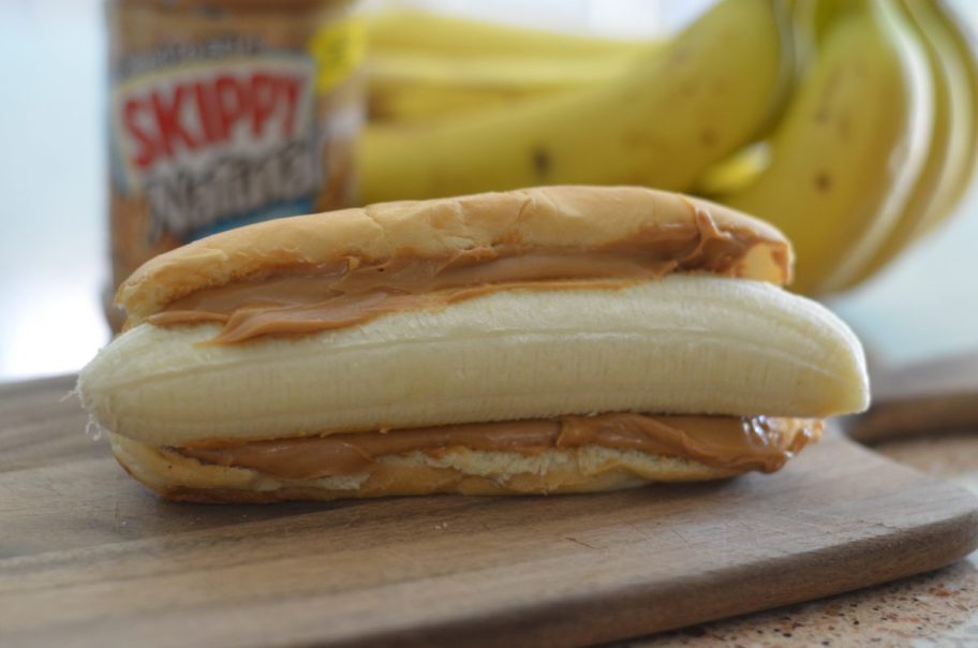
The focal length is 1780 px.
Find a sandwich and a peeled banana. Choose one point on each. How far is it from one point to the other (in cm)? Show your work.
Sandwich: pixel (469, 353), depth ≈ 38.9 cm
Peeled banana: pixel (491, 366), depth ≈ 39.0 cm
Offset in the image plane ≈ 0.6 cm
Depth offset = 39.0 − 38.9 = 0.1 cm
Straight-line distance = √(offset in the image plane² + depth offset²) = √(0.6² + 0.1²) = 0.6 cm
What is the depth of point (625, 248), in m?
0.404
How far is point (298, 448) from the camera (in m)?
0.387
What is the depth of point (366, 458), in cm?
38.9
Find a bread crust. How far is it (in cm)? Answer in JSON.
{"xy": [448, 234], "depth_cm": 39.2}
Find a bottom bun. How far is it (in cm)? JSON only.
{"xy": [413, 476], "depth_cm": 39.3}
